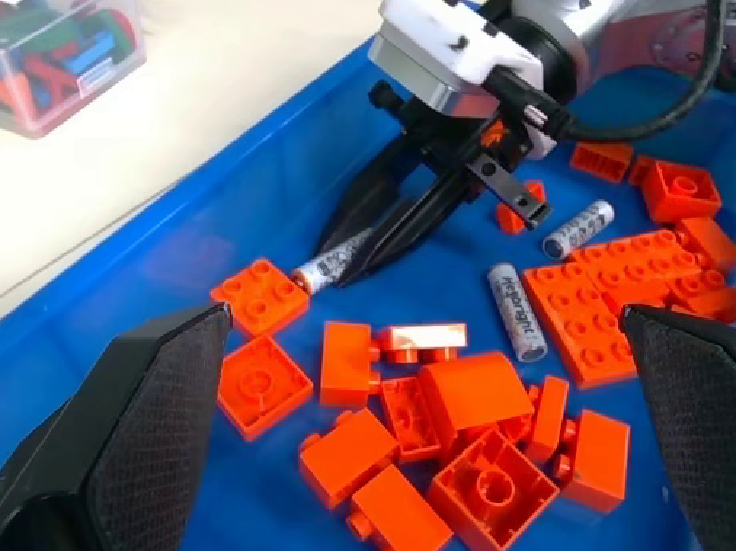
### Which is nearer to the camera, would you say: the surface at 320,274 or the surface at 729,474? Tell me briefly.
The surface at 729,474.

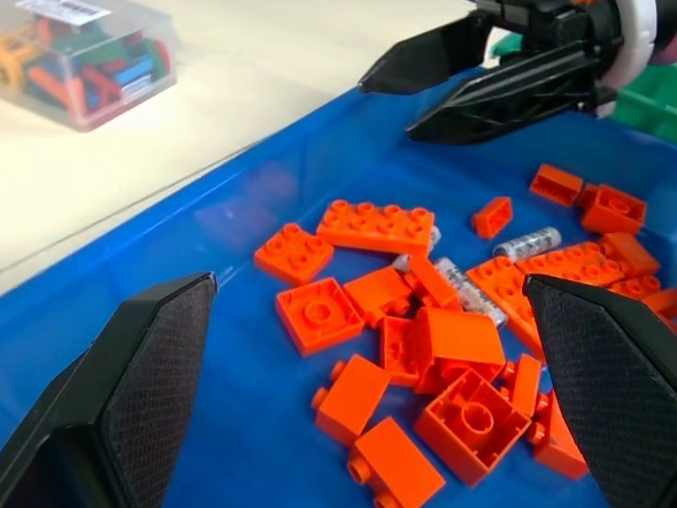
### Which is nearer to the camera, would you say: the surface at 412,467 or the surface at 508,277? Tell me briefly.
The surface at 412,467.

